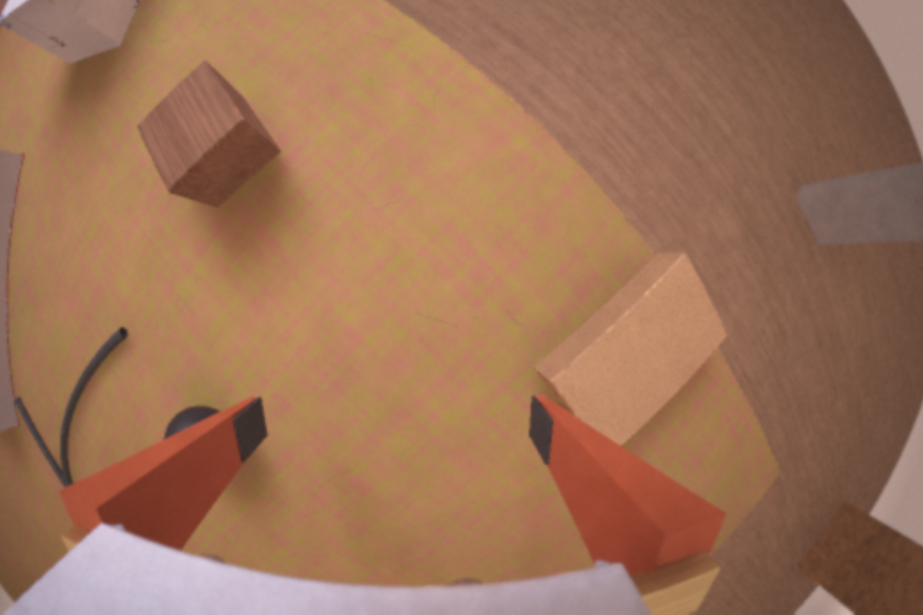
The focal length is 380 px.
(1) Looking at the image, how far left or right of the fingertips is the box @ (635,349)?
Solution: right by 100 millimetres
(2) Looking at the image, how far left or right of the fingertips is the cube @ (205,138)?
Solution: left by 72 millimetres
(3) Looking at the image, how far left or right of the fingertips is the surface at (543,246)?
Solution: right by 64 millimetres
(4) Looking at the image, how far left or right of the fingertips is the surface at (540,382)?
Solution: right by 64 millimetres
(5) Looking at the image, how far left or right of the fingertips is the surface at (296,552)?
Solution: left by 64 millimetres
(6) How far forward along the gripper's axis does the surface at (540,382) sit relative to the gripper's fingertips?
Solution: approximately 42 millimetres
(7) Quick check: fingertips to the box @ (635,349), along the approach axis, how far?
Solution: approximately 19 millimetres
